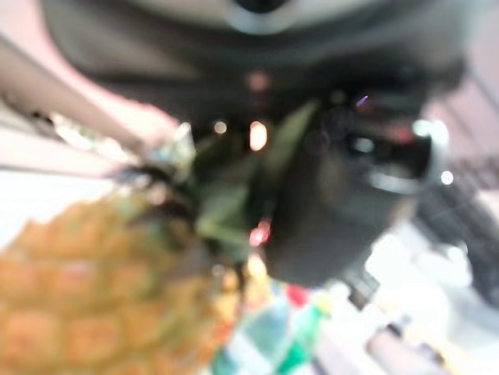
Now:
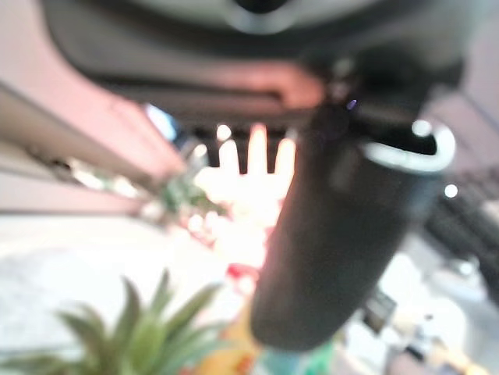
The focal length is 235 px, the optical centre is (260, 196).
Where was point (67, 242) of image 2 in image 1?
[47, 200]
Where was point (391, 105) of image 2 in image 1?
on the gripper
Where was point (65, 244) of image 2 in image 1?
[45, 202]
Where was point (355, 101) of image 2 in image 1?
on the gripper
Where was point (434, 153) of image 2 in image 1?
on the gripper
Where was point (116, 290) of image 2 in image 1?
hidden
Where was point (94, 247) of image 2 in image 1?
hidden
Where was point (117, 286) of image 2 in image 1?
hidden
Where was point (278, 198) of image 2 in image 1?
moved
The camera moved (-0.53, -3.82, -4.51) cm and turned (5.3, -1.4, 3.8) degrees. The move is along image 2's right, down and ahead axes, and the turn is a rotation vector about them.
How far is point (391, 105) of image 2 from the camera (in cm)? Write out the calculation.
In image 1: it moves with the camera, so can't triangulate
Depth: about 4.9 cm
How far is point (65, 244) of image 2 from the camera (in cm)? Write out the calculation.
In image 1: (45, 202)
Lens distortion: small
Without the rotation = (45, 202) rotated by (-5.3, 1.4, -3.8) degrees = (55, 237)
Shift in x = 55 - 65 = -10 px
Pixels from centre = 55 - 260 = -205 px
Depth = (focal length * move right - pixels from centre * move ahead) / shift = (235 * (-0.53) - (-205) * (-4.51)) / (-10) = (-124.55 - 924.55) / (-10) = -1049.1 / (-10) = 104.9 cm
